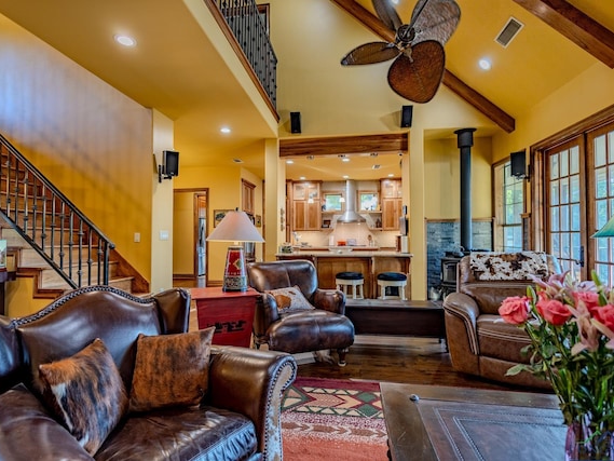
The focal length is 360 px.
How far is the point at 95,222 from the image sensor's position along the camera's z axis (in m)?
4.78

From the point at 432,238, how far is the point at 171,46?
4920mm

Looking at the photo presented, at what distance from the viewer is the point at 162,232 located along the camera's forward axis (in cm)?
467

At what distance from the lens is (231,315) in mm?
2877

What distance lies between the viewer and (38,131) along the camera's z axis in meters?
5.01

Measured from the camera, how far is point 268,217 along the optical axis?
603cm

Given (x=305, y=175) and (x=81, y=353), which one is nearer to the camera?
(x=81, y=353)

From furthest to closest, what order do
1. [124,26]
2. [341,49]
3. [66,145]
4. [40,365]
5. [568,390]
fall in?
[341,49] > [66,145] > [124,26] > [40,365] > [568,390]

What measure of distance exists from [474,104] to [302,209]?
521cm

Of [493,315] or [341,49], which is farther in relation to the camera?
[341,49]

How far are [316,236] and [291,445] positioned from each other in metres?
8.06

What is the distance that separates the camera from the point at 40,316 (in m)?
1.48

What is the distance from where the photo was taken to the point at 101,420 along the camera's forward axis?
1298mm

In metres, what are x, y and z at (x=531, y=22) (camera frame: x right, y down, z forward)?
(2.33, -2.16, 3.72)

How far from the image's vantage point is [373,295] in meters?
5.53

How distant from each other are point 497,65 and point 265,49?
326 cm

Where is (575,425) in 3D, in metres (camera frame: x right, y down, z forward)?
(0.77, 0.56, 1.03)

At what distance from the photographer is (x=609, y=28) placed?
321cm

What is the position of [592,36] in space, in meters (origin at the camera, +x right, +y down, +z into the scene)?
(2.57, -1.75, 3.24)

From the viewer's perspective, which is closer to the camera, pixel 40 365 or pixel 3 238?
pixel 40 365

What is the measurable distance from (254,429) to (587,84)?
4.54 meters

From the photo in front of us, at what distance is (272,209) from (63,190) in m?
3.01

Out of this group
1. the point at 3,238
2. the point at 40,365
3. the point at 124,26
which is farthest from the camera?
the point at 3,238
